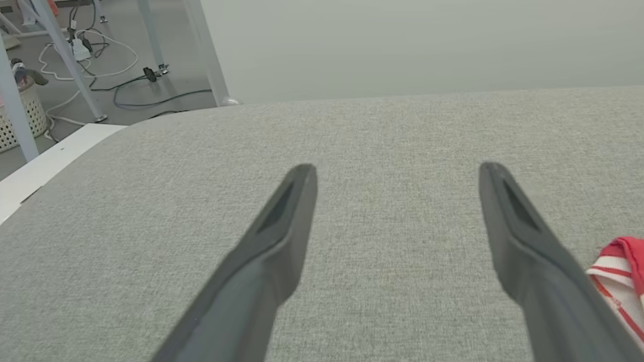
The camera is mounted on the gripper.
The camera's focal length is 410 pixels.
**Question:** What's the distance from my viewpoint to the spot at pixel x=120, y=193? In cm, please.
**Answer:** 36.3

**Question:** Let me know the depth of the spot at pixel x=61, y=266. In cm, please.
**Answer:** 30.3

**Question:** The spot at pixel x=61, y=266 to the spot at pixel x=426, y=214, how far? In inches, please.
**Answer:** 9.8

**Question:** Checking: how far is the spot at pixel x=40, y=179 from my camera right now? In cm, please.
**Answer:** 77.6

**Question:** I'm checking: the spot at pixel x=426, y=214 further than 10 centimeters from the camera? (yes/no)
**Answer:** yes

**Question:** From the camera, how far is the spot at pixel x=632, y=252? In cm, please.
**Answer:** 19.2

